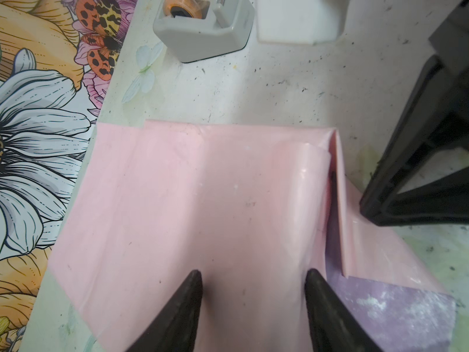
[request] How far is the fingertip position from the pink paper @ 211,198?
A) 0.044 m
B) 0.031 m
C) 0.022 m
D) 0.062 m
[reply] A) 0.044 m
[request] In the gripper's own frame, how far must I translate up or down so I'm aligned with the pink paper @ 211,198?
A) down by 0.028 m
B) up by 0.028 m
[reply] B) up by 0.028 m
